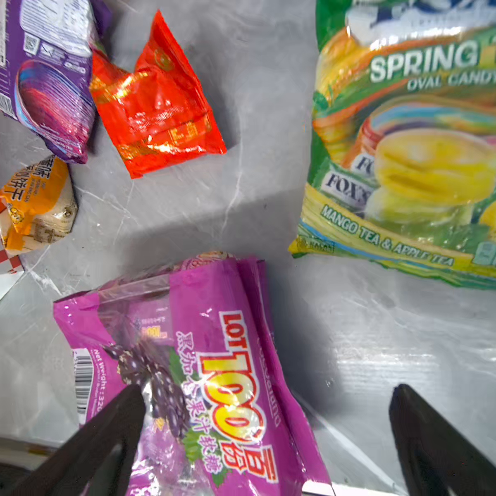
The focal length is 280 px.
1. Would you say the purple packet at pixel 48,33 is left or right of the gripper? Reply in plain English.
left
2. How far are the gripper fingertips from the magenta packet at pixel 172,331? Reply in plain English.
My estimate: 74 mm.
3. Tell me the along-axis distance from the gripper's tips to the large green packet at pixel 458,88. Reply in plain English.
Approximately 77 mm.
